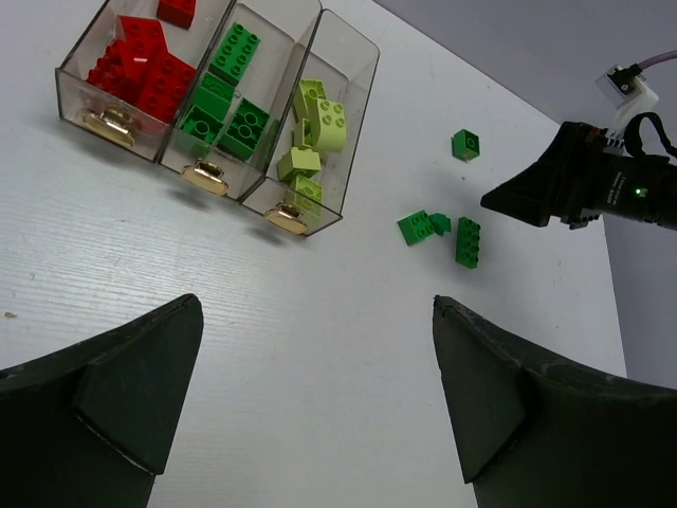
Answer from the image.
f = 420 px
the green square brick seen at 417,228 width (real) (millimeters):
38
